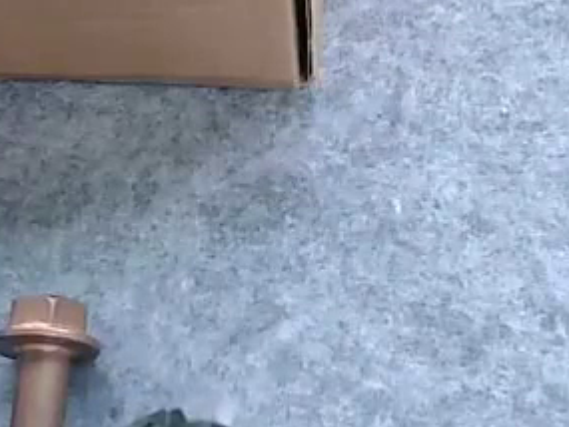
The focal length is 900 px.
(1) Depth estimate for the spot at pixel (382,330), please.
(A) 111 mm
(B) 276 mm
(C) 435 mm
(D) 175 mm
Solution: D
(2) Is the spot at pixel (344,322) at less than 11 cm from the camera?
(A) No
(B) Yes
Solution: A
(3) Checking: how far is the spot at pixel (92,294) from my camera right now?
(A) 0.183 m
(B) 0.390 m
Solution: A
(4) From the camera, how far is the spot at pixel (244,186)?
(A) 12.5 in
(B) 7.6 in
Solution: B
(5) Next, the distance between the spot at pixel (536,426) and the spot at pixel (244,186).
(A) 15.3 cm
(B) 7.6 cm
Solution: B
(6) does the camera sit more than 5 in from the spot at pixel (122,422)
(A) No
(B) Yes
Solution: B
